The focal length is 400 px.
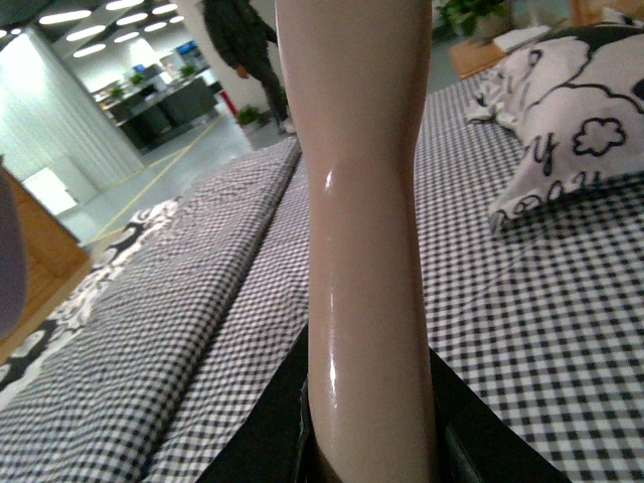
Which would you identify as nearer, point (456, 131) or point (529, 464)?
point (529, 464)

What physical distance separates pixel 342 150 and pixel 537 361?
531 mm

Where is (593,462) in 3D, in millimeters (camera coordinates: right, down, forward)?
(278, 222, 407)

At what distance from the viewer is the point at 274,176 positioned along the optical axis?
1.388 meters

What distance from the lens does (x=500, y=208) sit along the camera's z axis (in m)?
0.679

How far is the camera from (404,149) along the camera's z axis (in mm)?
88

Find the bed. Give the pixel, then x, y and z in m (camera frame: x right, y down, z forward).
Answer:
(523,333), at (0.278, 0.121, 0.549)

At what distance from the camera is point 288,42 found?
9.9cm

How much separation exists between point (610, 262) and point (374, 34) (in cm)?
62.6

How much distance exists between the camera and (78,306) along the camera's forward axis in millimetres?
1346

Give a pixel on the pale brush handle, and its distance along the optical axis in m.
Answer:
(367, 231), 0.078 m

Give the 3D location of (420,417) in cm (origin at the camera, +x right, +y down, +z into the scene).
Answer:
(1.7, 2.9, 6.9)

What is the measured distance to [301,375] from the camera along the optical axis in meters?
0.074

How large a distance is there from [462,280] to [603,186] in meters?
0.270

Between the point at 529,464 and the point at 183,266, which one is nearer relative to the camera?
the point at 529,464

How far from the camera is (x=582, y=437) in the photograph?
42.7 centimetres

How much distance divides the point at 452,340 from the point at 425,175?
509 millimetres

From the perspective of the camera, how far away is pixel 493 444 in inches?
2.42

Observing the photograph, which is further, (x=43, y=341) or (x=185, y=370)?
(x=43, y=341)
